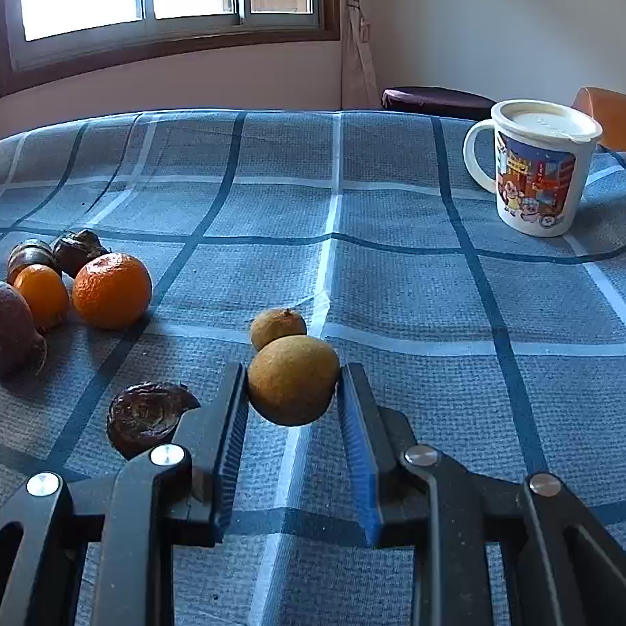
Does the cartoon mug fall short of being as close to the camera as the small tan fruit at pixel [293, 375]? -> yes
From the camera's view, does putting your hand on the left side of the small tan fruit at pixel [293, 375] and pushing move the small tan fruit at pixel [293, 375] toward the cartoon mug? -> yes
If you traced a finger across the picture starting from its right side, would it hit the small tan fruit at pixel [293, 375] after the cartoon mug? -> yes
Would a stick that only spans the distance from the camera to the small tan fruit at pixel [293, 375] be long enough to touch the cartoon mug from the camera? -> no
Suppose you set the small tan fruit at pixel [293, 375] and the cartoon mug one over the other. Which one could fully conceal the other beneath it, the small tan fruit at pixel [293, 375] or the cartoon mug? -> the cartoon mug
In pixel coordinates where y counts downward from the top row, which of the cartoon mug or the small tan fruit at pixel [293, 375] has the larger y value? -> the small tan fruit
